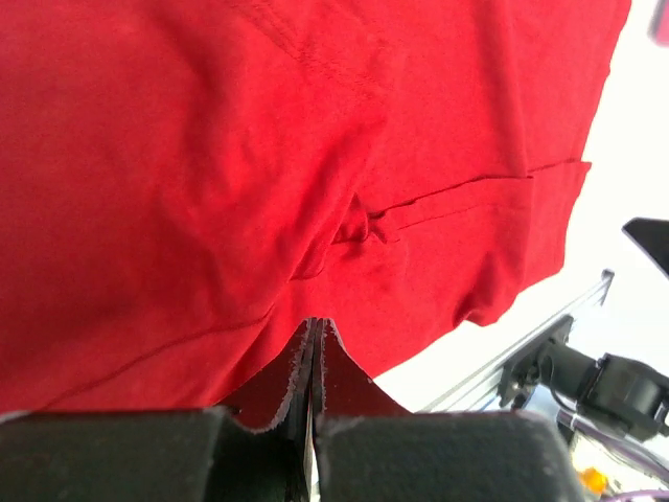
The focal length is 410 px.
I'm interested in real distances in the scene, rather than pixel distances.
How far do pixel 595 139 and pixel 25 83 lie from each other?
1.608 ft

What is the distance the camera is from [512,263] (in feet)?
1.174

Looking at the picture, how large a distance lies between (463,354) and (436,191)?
19.6 centimetres

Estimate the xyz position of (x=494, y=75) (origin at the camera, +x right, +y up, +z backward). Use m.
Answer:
(0.100, 0.116, -0.263)

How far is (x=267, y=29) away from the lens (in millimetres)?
152

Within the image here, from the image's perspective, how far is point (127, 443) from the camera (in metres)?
0.032

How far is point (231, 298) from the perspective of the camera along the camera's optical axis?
0.595 ft

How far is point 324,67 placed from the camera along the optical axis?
176mm

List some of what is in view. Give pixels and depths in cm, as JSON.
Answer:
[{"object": "red cloth", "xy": [261, 157], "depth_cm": 17.1}]

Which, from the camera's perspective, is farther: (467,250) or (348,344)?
(467,250)

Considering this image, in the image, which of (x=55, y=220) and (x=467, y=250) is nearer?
(x=55, y=220)

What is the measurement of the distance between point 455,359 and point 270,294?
0.252 meters

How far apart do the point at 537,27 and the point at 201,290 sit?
283mm

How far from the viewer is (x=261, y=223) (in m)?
0.181

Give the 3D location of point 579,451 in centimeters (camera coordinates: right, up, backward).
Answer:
(48.2, -39.8, -81.4)

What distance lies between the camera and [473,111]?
10.30 inches

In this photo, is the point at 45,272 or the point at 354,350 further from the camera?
the point at 354,350

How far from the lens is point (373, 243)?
23.6cm
